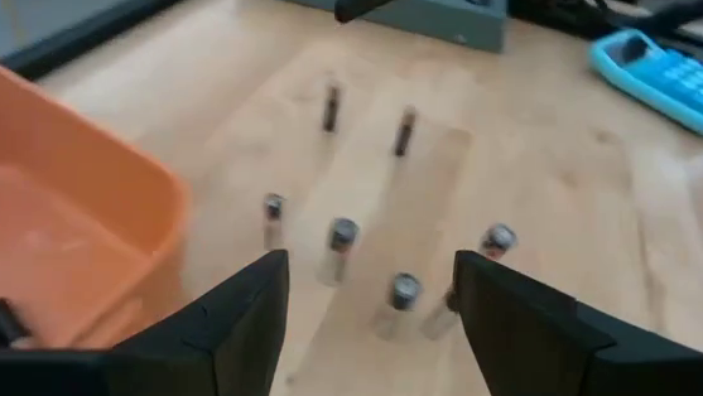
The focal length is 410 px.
Which is nearer to the camera, would you say: the surface at (250,225) or the surface at (456,153)?
Answer: surface at (250,225)
Which is the closer of the two, the surface at (667,13) or the surface at (524,351)?
Answer: surface at (524,351)
Can you estimate how far the surface at (499,213) is from the surface at (524,351) (centimetres)? Leave out the unit.
Answer: 24.0
